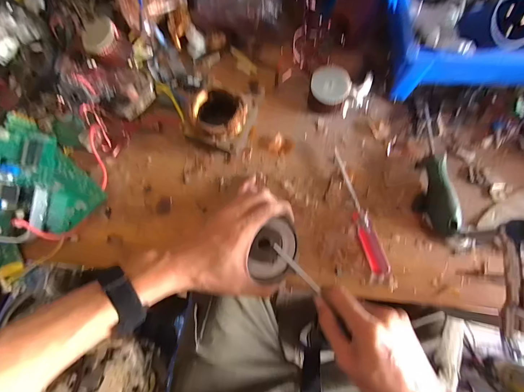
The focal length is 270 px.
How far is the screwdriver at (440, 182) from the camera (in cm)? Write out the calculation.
Opposite edges: (424, 104), (452, 236)
Real size parallel to the image plane ~ 17.7 cm
Size in the image = sqrt((452 - 424)**2 + (236 - 104)**2) = 135 px
Depth = focal length * real size / size in the image = 270 * 17.7 / 135 = 35.4 cm
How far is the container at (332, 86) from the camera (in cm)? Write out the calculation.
Opposite edges: (329, 64), (329, 113)
Real size parallel to the image plane ~ 6.9 cm
Size in the image = 113 - 64 = 49 px
Depth = focal length * real size / size in the image = 270 * 6.9 / 49 = 38.0 cm
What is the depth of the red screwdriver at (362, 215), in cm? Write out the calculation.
Opposite edges: (333, 152), (384, 276)
Real size parallel to the image plane ~ 17.3 cm
Size in the image = sqrt((384 - 333)**2 + (276 - 152)**2) = 134 px
Depth = focal length * real size / size in the image = 270 * 17.3 / 134 = 34.9 cm
